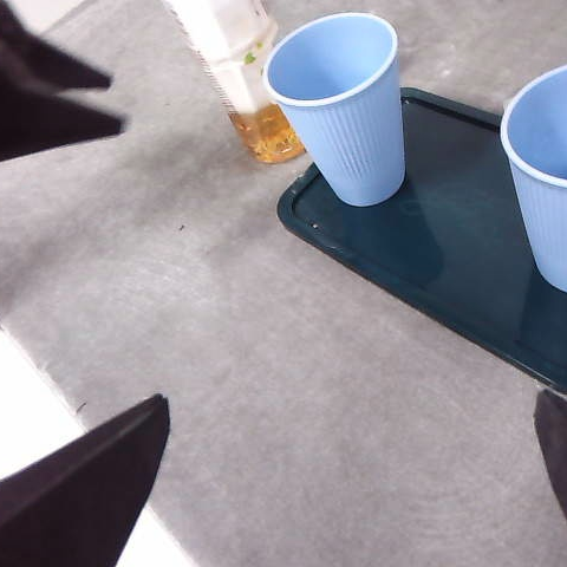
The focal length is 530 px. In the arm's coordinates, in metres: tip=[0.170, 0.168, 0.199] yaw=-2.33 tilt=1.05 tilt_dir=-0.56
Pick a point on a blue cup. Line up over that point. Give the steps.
Blue cup: pixel (331, 76)
Spot straight below the gripper: (470, 555)
Error right in the image ≈ -0.045 m
Error up in the image ≈ 0.283 m
Image right, in the arm's axes = (cos(yaw), sin(yaw)) = (cos(-2.33), sin(-2.33)) = (-0.688, -0.725)
Image up, in the arm's axes = (-sin(yaw), cos(yaw)) = (0.725, -0.688)
Move = error right × image right + error up × image up = -0.045 × (-0.688, -0.725) + 0.283 × (0.725, -0.688) = (0.236, -0.162) m
Target = tip + move = (0.170, 0.168) + (0.236, -0.162) = (0.406, 0.006) m
Length of the move = √(0.236² + (-0.162)²) = 0.286 m
Lined up before moving (within 0.02 m)? 0.286 ≥ 0.02, so no
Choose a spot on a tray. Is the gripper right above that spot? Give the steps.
Tray: pixel (443, 245)
Spot straight below the gripper: (470, 555)
Error right in the image ≈ 0.008 m (measured parallel to the ground, though from here the point appears left of the landing spot)
Error up in the image ≈ 0.185 m
Image right, in the arm's axes = (cos(yaw), sin(yaw)) = (cos(-2.33), sin(-2.33)) = (-0.688, -0.725)
Image up, in the arm's axes = (-sin(yaw), cos(yaw)) = (0.725, -0.688)
Move = error right × image right + error up × image up = 0.008 × (-0.688, -0.725) + 0.185 × (0.725, -0.688) = (0.129, -0.133) m
Target = tip + move = (0.170, 0.168) + (0.129, -0.133) = (0.299, 0.035) m
Length of the move = √(0.129² + (-0.133)²) = 0.185 m
Lined up (within 0.02 m)? 0.185 ≥ 0.02, so no
